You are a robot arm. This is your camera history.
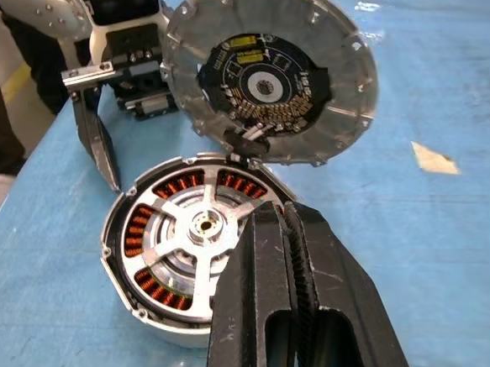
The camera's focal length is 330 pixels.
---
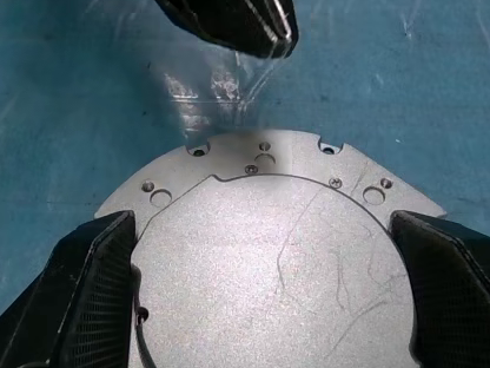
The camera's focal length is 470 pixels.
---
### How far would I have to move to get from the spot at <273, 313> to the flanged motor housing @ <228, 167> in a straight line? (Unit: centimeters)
3.7 cm

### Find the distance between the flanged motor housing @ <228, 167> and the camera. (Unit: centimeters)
10.8 cm

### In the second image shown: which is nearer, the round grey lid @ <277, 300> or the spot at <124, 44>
The round grey lid @ <277, 300>

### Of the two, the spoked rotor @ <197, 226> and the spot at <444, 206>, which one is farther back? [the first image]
The spot at <444, 206>

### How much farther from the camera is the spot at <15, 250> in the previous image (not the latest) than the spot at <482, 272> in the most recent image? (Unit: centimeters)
9.7 cm

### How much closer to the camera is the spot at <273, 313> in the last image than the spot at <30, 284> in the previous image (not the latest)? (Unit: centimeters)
7.7 cm

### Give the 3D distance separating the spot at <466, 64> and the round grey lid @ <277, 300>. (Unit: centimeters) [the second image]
14.2 cm

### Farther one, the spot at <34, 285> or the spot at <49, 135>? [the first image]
The spot at <49, 135>

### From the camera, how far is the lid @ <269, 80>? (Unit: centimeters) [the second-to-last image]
13.9 cm

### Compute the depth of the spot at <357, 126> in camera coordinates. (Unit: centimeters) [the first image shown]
13.7 cm

